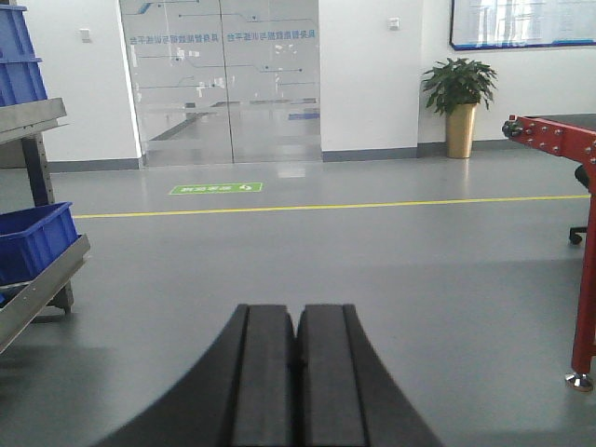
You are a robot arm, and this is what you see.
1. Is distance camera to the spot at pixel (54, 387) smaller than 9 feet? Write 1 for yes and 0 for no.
1
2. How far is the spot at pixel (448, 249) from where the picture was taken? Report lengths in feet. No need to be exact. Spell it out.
eight feet
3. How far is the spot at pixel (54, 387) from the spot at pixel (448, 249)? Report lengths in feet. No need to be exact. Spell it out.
six feet
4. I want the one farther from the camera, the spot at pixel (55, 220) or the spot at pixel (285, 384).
the spot at pixel (55, 220)
